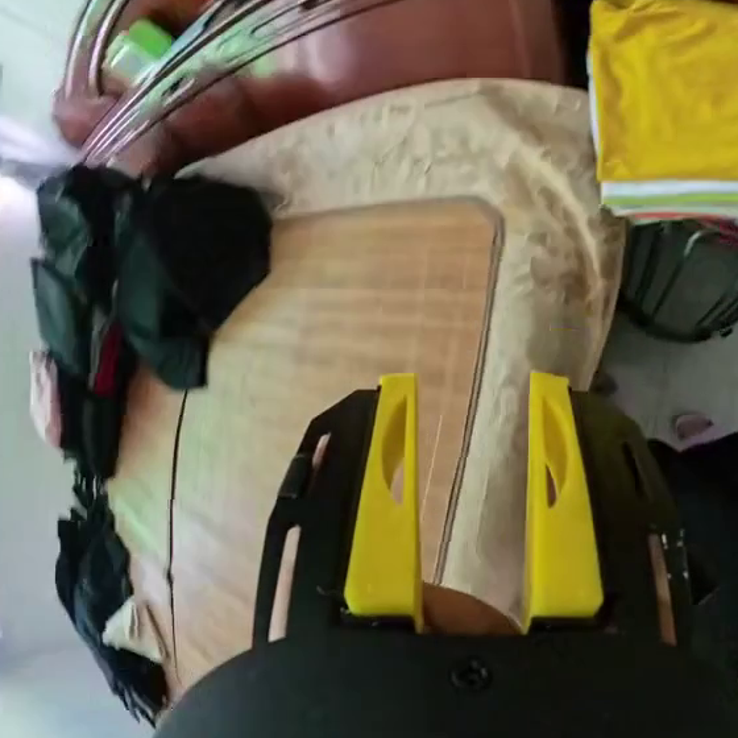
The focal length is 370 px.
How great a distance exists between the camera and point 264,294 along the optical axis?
28.78 inches

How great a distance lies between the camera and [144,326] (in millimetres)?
789

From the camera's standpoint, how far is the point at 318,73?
1.673 feet

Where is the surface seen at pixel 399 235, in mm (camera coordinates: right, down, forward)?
(41, -204, 550)

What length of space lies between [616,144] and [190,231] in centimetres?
71.3

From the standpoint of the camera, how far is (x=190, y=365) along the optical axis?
81.2cm

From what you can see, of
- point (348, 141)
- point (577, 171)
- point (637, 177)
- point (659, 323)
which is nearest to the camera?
point (637, 177)

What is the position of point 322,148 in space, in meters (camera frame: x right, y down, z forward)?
(-0.099, -0.378, 0.593)

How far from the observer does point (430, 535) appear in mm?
453

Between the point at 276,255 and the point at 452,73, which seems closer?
the point at 452,73

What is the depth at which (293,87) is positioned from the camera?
22.01 inches

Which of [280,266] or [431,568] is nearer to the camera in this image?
[431,568]

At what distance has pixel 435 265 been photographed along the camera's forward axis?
0.506 m

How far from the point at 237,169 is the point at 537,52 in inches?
24.44

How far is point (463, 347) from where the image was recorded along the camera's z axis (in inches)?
18.30

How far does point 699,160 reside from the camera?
0.770ft

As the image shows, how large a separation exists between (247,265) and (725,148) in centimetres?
78.0

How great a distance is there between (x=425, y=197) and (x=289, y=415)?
0.414 m

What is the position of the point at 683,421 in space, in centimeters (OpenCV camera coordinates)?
(72.6, 12.1, 65.0)

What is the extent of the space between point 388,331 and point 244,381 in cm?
33.7

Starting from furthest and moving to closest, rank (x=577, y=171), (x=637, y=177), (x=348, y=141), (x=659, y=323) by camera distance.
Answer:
(x=659, y=323), (x=348, y=141), (x=577, y=171), (x=637, y=177)

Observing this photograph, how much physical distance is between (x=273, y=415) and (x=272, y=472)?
0.324ft

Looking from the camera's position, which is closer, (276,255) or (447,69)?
(447,69)
